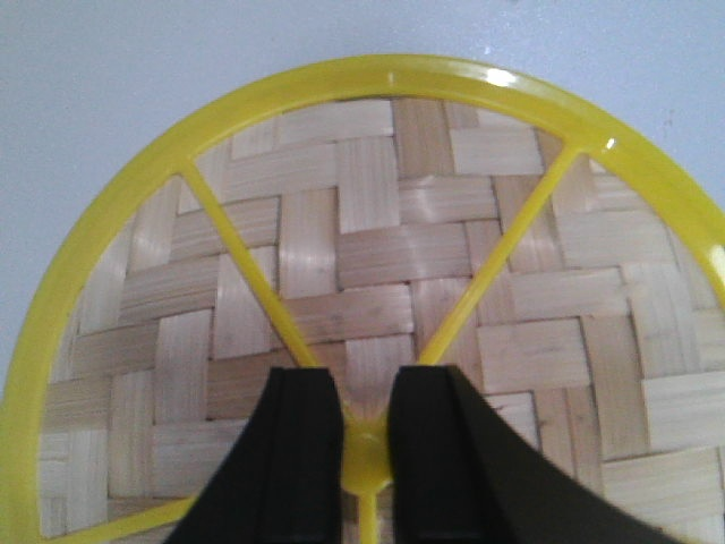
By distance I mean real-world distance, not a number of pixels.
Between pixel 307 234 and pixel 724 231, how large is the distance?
10.5 cm

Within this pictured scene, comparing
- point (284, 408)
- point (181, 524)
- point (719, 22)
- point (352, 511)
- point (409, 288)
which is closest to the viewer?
point (181, 524)

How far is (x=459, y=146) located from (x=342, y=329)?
0.191 ft

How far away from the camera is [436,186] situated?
146 mm

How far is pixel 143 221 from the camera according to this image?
0.154m

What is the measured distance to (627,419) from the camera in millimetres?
128

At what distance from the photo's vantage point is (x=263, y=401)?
0.096 m

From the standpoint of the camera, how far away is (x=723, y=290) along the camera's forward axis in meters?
0.139

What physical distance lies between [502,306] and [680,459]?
0.050 meters

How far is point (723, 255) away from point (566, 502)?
0.101 meters

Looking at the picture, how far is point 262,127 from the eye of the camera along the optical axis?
0.518 feet

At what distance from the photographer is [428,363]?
131mm

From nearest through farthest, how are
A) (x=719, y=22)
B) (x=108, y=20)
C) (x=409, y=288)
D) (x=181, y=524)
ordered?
(x=181, y=524)
(x=409, y=288)
(x=719, y=22)
(x=108, y=20)

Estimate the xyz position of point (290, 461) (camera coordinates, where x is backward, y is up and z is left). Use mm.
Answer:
(-82, -30, 10)

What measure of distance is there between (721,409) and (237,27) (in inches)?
11.90

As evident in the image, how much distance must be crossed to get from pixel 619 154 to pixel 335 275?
0.265 feet

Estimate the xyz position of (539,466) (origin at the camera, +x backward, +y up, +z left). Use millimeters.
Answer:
(-78, -29, -25)

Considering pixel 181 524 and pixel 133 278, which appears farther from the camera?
pixel 133 278

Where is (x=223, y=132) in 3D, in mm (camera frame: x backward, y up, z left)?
(-157, 36, 38)

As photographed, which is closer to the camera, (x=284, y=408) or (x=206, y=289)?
(x=284, y=408)

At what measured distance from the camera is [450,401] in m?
0.099

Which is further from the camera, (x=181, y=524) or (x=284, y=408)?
(x=284, y=408)

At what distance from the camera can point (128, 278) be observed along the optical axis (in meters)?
0.150
